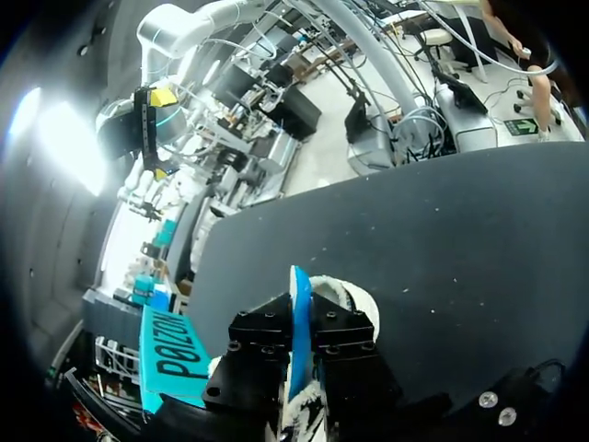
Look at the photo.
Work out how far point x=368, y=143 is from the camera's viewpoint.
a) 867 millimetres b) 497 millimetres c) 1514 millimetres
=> a)
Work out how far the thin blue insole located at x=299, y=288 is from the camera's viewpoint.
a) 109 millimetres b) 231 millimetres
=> a)
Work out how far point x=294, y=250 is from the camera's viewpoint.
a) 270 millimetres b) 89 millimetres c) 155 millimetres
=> a)
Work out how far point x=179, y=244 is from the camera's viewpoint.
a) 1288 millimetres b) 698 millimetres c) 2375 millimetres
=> a)
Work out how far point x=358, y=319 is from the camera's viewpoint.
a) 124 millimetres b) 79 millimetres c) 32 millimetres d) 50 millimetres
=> b)
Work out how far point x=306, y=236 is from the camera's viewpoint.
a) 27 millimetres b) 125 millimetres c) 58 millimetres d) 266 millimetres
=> d)
